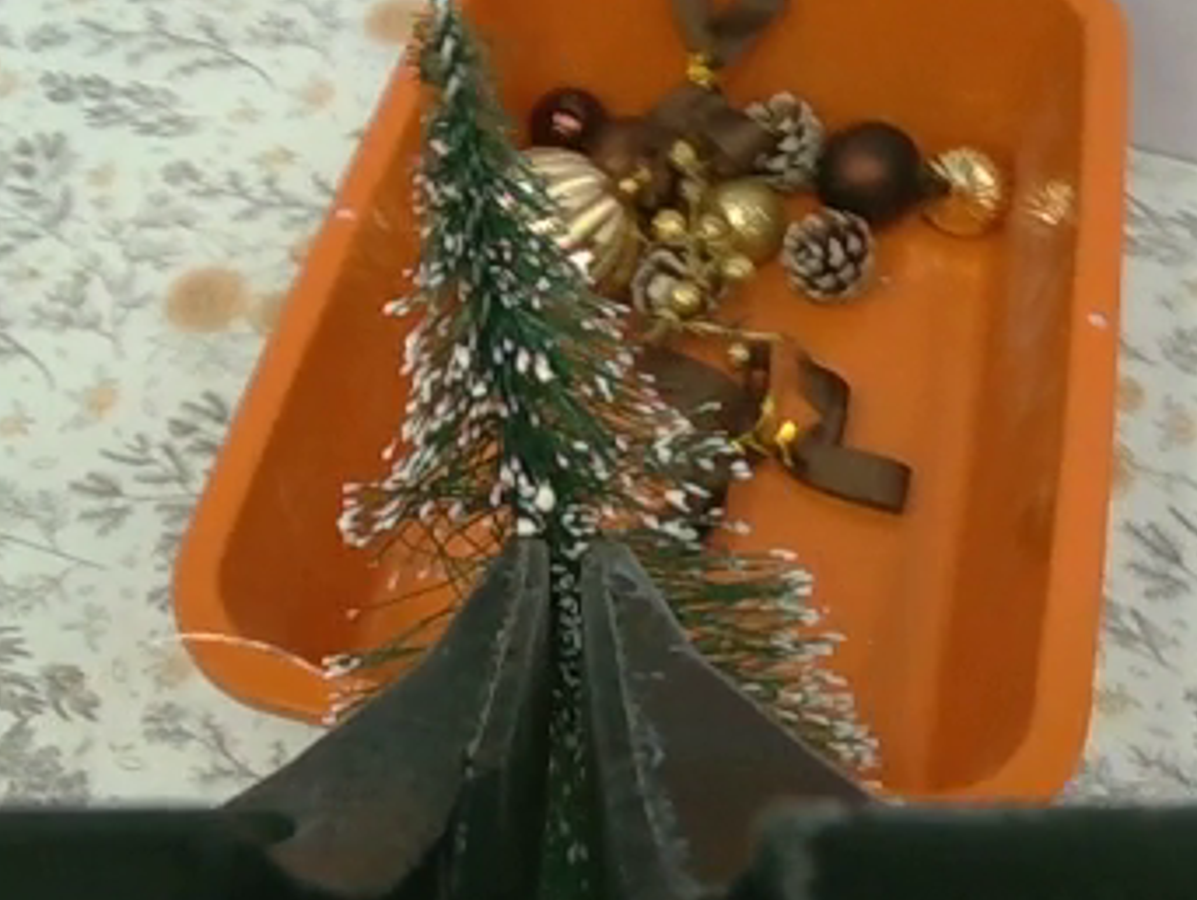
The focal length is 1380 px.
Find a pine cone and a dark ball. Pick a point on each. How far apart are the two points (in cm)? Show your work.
Pine cone: pixel (827, 246), depth ≈ 57.6 cm
Dark ball: pixel (866, 169), depth ≈ 59.0 cm
Difference in the image plane ≈ 4.0 cm
Depth difference = 59.0 - 57.6 = 1.4 cm
Straight-line distance = √(difference in the image plane² + depth difference²) = √(4.0² + 1.4²) = 4.2 cm
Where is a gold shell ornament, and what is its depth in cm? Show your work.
Position in the image: (596, 229)
Edges: (545, 149), (628, 282)
Size in pixels = √((628 - 545)² + (282 - 149)²) = 157 px
Physical size ≈ 6.5 cm
Depth = focal length × physical size / size in pixels = 1380 × 6.5 / 157 = 57.1 cm
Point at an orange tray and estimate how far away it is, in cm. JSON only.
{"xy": [974, 351], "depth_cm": 57.5}
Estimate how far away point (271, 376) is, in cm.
47.8
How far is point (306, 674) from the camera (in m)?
0.413
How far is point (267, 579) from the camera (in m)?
0.464
